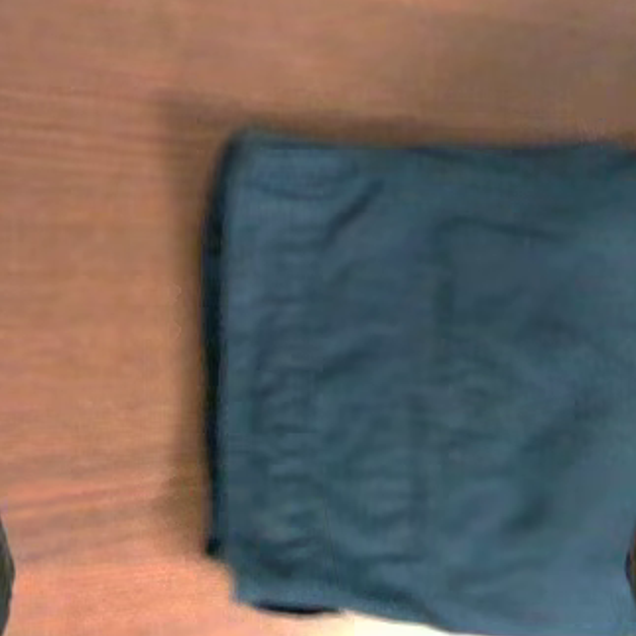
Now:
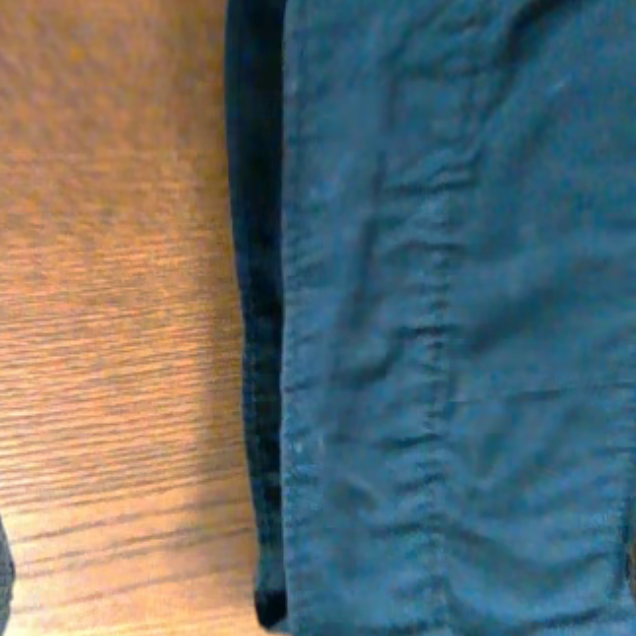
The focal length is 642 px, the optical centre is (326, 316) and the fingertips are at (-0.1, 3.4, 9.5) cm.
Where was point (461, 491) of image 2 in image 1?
[319, 461]
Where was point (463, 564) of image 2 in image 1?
[323, 504]
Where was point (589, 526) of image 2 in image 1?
[396, 491]
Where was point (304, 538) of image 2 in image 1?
[234, 487]
